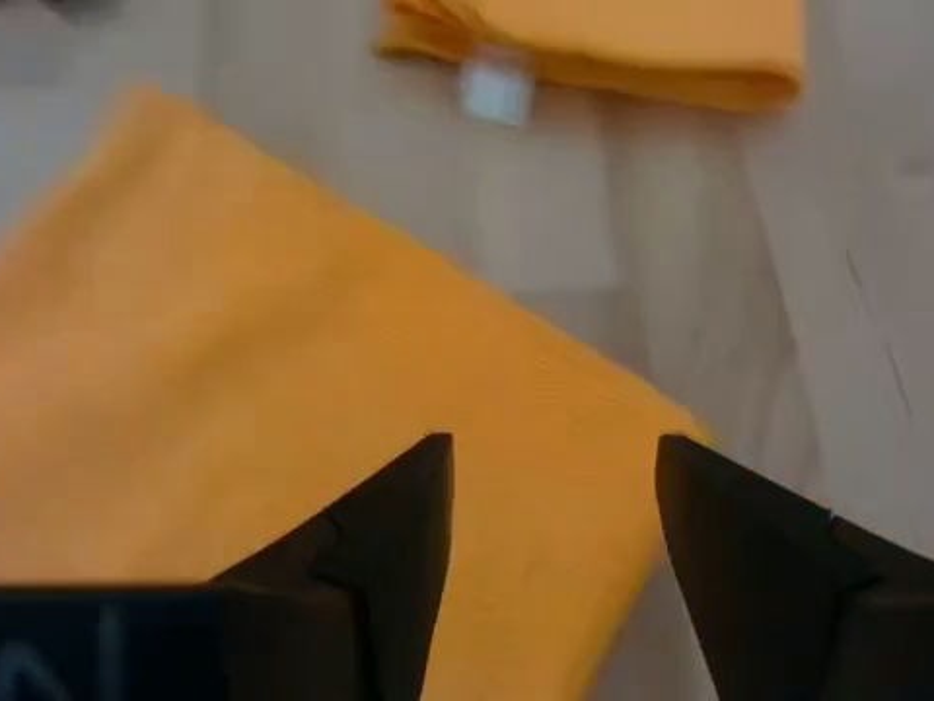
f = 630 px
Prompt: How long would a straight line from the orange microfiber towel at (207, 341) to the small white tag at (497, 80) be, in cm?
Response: The distance is about 12.3 cm.

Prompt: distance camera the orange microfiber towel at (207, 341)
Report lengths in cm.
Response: Somewhere near 17.1 cm.

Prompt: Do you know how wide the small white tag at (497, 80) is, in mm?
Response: 24 mm wide.

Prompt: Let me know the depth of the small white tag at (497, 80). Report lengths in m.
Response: 0.207 m, roughly.

